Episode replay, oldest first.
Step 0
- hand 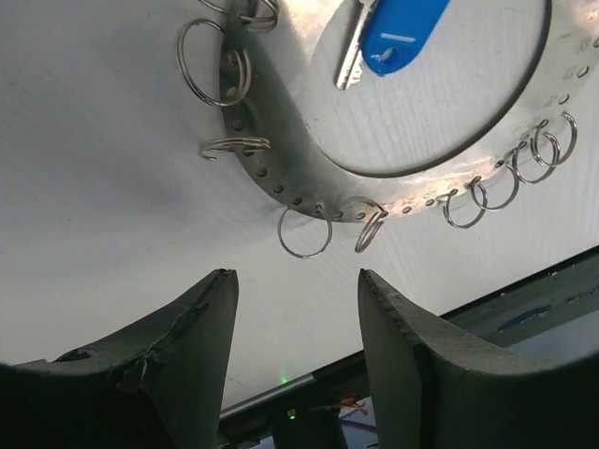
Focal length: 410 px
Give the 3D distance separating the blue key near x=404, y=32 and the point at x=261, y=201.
Around 0.082 m, point to point.
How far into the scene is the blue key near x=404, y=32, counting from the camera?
0.121 m.
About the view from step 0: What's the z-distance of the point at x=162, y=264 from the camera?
That's 0.181 m.
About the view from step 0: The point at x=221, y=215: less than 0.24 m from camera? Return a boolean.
True
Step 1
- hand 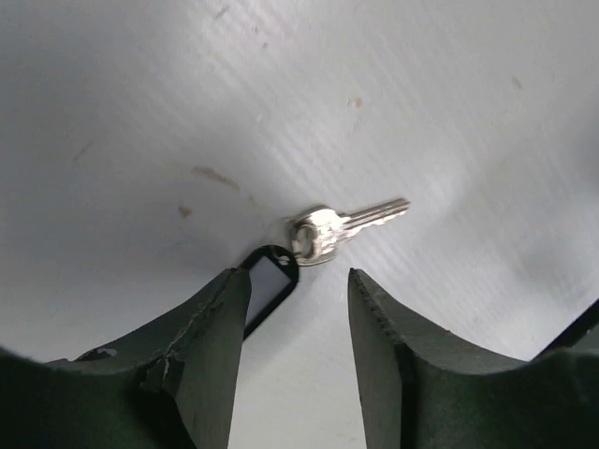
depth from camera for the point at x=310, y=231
Close to 0.158 m.
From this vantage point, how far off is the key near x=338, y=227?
Around 0.162 m.
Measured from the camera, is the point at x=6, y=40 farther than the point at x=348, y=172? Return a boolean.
False
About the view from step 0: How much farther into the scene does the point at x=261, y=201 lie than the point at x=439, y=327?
0.077 m behind.
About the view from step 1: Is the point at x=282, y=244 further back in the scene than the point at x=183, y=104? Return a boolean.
True
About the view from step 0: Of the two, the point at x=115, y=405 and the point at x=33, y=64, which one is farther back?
That would be the point at x=33, y=64.
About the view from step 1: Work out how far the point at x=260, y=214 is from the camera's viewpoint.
Maybe 0.148 m.
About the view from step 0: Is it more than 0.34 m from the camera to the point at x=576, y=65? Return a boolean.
False
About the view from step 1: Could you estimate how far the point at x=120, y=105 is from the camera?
It's about 0.118 m away.
